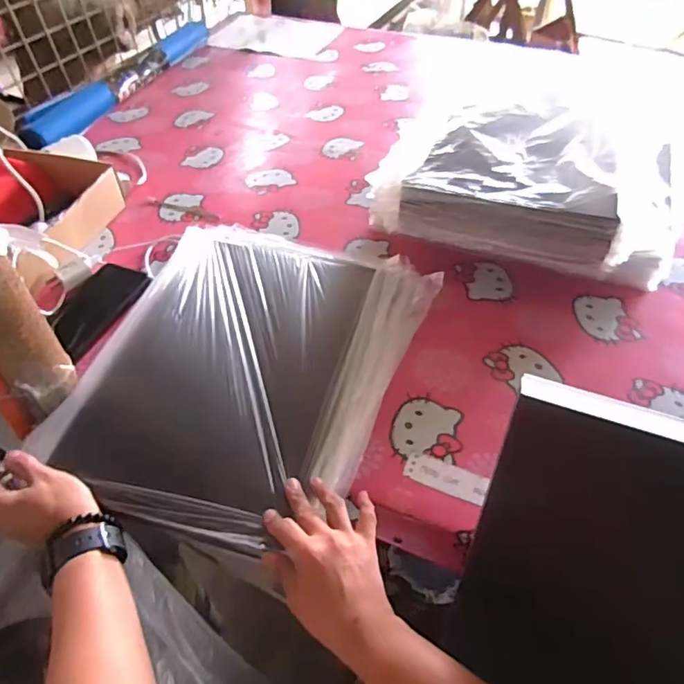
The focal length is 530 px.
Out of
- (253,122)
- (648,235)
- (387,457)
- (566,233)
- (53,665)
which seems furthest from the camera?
(253,122)

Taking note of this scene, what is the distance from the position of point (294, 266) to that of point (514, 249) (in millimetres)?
280

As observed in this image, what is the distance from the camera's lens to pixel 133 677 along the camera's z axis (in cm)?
37.7

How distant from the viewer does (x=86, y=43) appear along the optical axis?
1121 millimetres

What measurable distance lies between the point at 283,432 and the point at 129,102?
0.89 metres

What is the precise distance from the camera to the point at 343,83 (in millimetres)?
1135

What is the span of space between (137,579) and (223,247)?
40.6cm

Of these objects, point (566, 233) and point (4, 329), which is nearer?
point (4, 329)

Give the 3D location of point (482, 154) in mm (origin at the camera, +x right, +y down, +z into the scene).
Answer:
(177, -235, 661)

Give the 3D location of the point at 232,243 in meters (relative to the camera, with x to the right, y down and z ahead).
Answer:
(-0.146, -0.132, 0.706)

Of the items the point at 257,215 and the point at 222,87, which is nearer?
the point at 257,215

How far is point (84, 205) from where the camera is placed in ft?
2.47

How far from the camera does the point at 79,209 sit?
74.6 centimetres

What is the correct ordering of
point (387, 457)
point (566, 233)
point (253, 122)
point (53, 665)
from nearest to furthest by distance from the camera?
point (53, 665), point (387, 457), point (566, 233), point (253, 122)

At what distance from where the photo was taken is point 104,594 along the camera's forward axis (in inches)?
16.39

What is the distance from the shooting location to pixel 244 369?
57.1 centimetres

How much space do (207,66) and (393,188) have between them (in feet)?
2.59

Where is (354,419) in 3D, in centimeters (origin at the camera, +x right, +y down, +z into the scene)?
(1.2, 8.0, 54.1)

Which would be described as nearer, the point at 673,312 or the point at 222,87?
the point at 673,312

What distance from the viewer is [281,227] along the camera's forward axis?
2.622 ft

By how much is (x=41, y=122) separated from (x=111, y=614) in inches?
35.23

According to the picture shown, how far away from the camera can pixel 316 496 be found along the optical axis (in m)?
0.48

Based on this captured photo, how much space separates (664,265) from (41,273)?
0.80 metres
